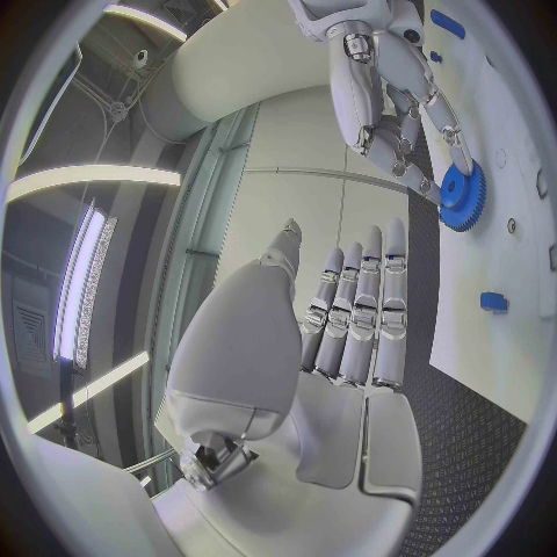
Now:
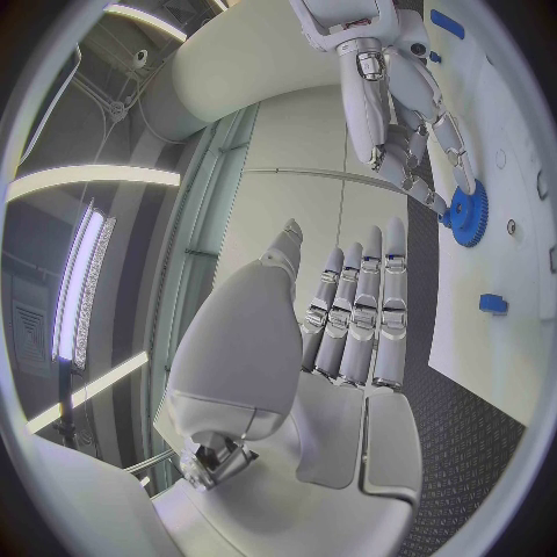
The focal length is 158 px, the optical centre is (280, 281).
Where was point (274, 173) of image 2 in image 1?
[274, 173]
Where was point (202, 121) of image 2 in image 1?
[202, 121]
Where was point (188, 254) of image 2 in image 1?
[189, 254]
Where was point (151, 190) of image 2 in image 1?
[152, 191]
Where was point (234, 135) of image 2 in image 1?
[235, 135]
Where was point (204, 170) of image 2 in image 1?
[205, 169]
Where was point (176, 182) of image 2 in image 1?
[178, 182]
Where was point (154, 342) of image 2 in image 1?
[156, 342]
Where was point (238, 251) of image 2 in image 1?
[239, 250]
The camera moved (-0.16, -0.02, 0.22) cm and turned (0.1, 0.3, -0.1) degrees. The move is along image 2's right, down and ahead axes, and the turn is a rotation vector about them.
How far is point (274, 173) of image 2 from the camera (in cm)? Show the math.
Match in image 1: (274, 173)
Lens distortion: too large to triangulate
Depth ≈ 101.4 cm
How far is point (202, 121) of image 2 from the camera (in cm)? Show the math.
Match in image 1: (202, 121)
Lens distortion: too large to triangulate
Depth ≈ 122.8 cm
